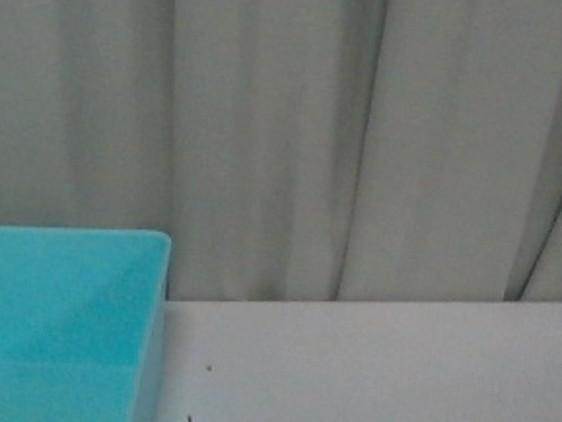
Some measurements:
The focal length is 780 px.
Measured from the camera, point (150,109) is 51 centimeters away.
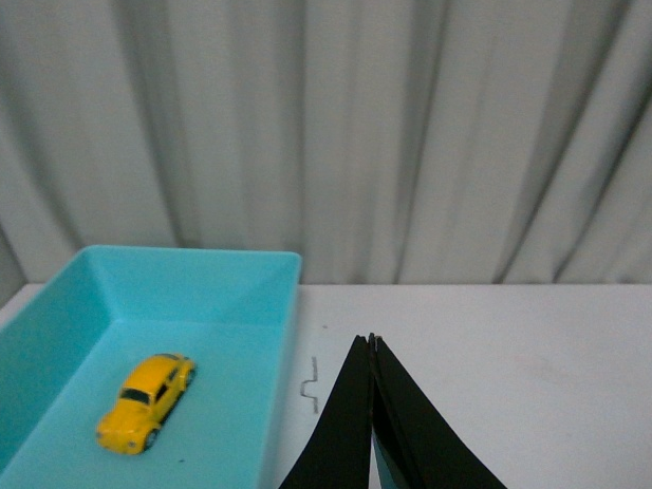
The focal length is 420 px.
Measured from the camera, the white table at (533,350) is 49 centimeters away.
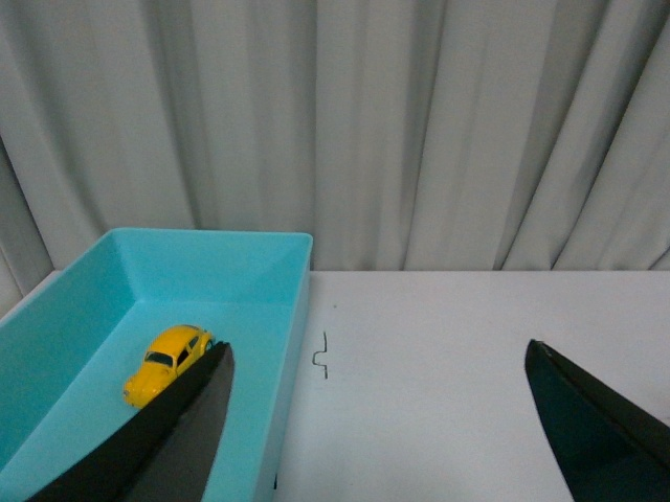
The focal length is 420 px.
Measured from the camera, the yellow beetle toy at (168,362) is 39 centimeters away.
